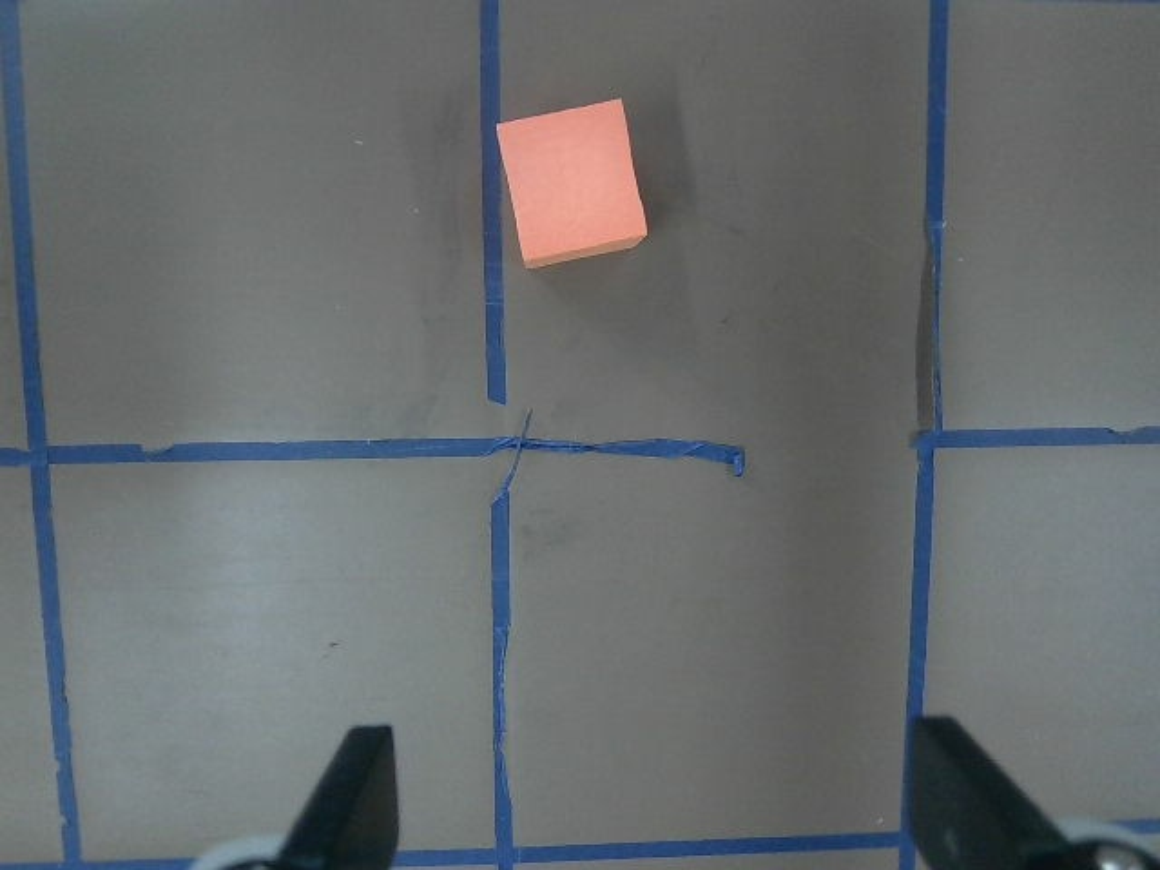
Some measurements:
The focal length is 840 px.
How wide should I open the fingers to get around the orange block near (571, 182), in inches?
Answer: 2.3 inches.
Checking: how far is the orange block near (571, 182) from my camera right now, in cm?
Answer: 39.0 centimetres.
